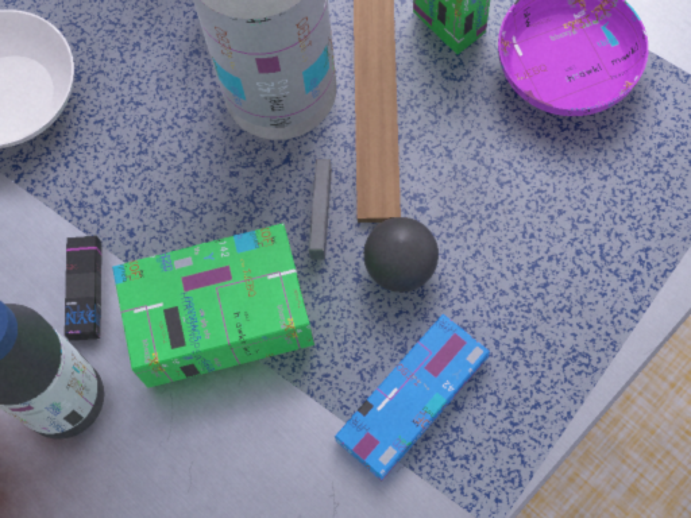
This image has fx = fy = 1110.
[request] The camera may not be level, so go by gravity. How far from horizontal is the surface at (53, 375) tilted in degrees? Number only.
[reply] 90
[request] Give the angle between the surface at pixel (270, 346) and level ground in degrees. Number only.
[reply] 90
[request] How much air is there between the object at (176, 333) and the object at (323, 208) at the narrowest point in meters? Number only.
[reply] 0.01
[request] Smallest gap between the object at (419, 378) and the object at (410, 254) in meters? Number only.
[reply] 0.02
